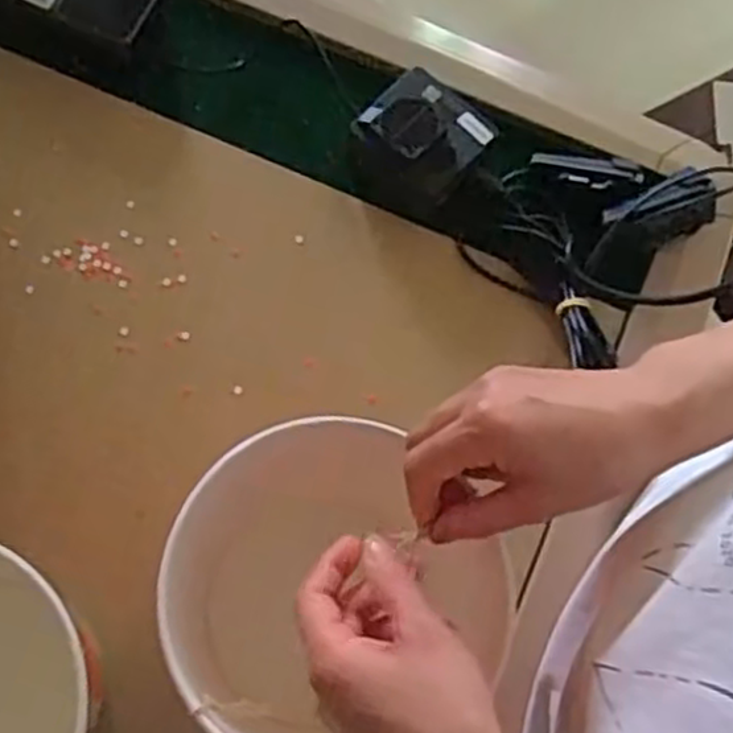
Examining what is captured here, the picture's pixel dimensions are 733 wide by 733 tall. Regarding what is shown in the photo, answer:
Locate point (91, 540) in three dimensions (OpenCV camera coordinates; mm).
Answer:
(-166, 105, 540)

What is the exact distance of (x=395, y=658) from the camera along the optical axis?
35.7 cm

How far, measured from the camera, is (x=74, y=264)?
0.597 metres

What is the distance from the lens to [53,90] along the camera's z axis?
24.31 inches

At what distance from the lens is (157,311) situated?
0.595m

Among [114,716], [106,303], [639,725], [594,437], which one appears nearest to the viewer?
[639,725]

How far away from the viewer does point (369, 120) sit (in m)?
0.602

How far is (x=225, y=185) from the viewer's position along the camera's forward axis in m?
0.613

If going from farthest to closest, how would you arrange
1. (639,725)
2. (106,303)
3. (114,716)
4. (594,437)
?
(106,303) → (114,716) → (594,437) → (639,725)

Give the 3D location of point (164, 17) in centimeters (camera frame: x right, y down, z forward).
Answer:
(-14.2, -24.5, 62.3)

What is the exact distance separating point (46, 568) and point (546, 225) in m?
0.387

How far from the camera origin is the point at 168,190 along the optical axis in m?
0.613

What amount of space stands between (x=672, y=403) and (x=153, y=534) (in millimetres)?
318

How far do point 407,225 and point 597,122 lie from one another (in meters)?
0.163

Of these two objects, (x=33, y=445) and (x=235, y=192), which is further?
(x=235, y=192)

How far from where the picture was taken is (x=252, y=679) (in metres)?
0.503

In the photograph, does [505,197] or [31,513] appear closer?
[31,513]

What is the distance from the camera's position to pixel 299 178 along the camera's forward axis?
0.622 m

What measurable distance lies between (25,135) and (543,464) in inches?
16.71

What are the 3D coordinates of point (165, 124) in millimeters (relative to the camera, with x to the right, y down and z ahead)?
(-142, -171, 627)

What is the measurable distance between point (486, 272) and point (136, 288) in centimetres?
23.7

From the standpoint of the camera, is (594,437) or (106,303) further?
(106,303)

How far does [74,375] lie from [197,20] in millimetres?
265
